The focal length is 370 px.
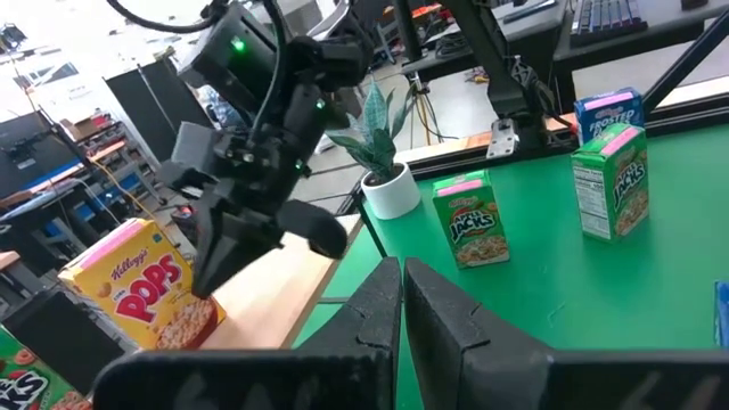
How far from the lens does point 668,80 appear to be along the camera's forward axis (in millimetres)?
547

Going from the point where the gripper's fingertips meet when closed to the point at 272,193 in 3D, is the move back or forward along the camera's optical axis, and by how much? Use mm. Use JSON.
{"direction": "forward", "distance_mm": 204}

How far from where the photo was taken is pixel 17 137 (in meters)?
2.774

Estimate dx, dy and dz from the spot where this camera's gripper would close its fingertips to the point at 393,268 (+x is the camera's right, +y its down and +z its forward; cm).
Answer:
(-0.3, -0.3, -1.2)

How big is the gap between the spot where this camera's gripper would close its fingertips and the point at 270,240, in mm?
231

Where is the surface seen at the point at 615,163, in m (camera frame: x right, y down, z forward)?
(0.271, -0.050, 0.400)

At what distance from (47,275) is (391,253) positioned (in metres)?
3.685

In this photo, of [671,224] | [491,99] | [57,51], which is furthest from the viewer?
[57,51]

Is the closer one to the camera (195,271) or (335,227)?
(335,227)

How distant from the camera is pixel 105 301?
1.001 ft

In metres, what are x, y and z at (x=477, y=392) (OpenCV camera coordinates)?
(0.016, 0.026, 0.052)

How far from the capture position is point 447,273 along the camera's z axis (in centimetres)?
51.8

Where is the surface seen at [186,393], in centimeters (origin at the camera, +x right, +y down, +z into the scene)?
(-1.8, 1.8, 3.6)

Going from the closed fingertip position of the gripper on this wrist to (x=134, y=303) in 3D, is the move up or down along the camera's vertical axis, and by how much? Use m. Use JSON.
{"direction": "down", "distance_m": 0.063}

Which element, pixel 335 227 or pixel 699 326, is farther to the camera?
pixel 699 326

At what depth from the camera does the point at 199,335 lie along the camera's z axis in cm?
35.6

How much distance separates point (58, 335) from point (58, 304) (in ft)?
0.557

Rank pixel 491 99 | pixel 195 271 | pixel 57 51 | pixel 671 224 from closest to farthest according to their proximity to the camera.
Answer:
pixel 195 271
pixel 671 224
pixel 491 99
pixel 57 51

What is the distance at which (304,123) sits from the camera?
0.333 m

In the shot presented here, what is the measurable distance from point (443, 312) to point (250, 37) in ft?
0.976

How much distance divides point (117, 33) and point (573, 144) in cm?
621.6

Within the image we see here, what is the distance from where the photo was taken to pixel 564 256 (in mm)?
460

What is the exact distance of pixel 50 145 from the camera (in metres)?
2.844

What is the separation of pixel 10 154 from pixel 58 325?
60.34 inches

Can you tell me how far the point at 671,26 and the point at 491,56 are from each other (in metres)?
0.600

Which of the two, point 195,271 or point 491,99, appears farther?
point 491,99

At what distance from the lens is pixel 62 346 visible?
2.057m
